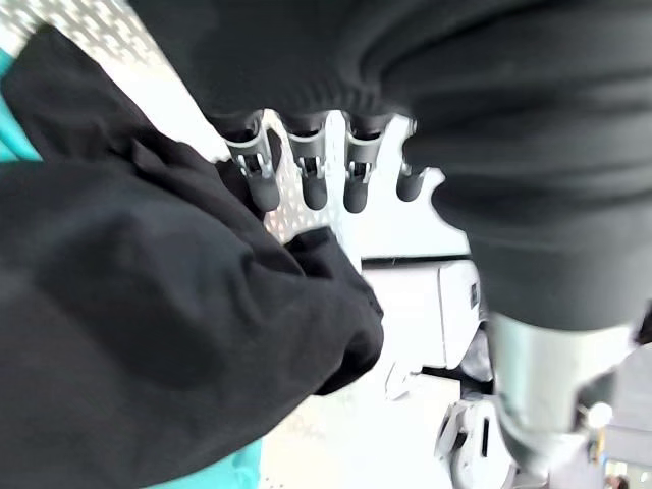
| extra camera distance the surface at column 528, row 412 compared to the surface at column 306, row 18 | 9.2 cm. |
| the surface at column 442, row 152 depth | 6.5 cm. |
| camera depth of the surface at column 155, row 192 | 18.7 cm. |
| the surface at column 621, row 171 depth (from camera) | 5.7 cm. |
